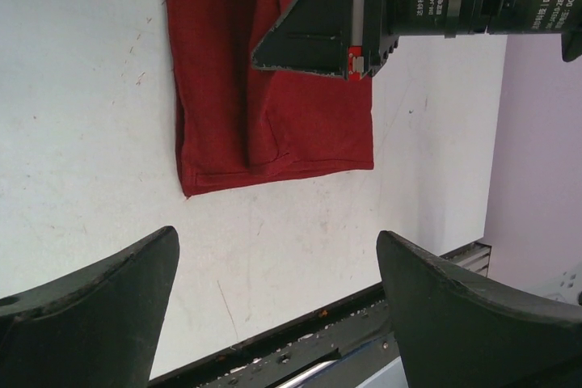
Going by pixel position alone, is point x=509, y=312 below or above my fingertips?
Point x=509, y=312 appears below the fingertips in the image.
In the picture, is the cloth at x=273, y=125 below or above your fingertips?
The cloth at x=273, y=125 appears above the fingertips in the picture.
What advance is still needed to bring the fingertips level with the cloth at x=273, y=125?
The approach depth from the fingertips to the cloth at x=273, y=125 is about 18.7cm.
